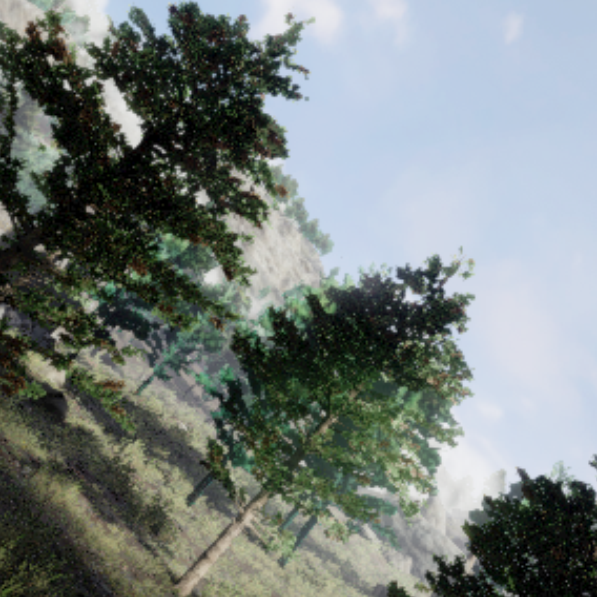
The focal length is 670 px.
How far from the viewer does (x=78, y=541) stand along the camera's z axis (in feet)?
56.2

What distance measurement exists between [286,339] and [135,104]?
30.6 feet

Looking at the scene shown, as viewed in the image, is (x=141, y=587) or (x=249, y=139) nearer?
(x=249, y=139)

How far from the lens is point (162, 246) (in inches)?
1368

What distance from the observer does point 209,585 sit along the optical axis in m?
19.6

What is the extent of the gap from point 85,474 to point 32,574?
29.7 ft

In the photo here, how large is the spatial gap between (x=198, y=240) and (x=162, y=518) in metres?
13.4

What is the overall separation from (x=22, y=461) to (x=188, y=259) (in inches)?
714

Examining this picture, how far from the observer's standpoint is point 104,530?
60.6 feet

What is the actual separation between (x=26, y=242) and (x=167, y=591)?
394 inches

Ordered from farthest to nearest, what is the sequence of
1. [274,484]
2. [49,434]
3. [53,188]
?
[49,434]
[274,484]
[53,188]

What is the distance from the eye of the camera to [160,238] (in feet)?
121

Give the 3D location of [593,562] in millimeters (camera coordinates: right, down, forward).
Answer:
(4625, 3911, 11100)

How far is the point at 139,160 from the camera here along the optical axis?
12.5 meters

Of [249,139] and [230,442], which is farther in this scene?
[230,442]

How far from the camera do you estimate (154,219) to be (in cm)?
1201

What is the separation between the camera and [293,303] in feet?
94.8

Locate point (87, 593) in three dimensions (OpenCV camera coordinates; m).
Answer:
(-3.89, 5.31, 14.70)

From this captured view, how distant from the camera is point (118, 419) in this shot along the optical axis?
13304 millimetres

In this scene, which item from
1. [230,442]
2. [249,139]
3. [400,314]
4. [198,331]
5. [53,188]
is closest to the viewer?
[249,139]

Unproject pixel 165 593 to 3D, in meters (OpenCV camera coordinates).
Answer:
(-3.05, 6.73, 18.40)

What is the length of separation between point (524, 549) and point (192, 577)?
1060 centimetres

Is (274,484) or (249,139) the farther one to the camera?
(274,484)
